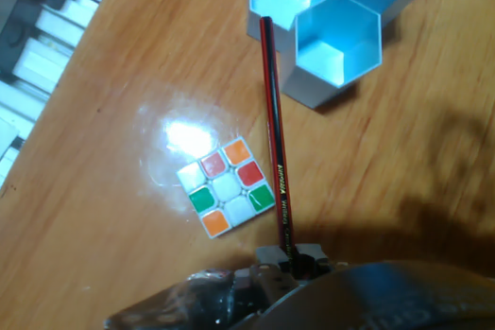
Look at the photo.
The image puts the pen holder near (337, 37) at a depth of 338 millimetres.
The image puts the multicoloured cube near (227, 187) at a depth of 299 millimetres.
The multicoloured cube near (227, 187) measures 54 millimetres across.
